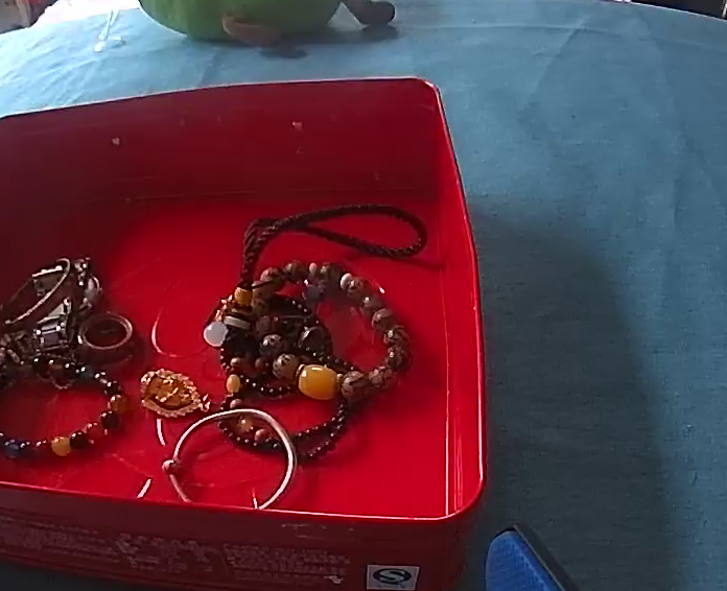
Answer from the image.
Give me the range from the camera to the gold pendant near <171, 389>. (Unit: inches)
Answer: 10.1
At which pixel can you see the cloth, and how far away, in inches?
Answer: <698, 305>, 11.5 inches
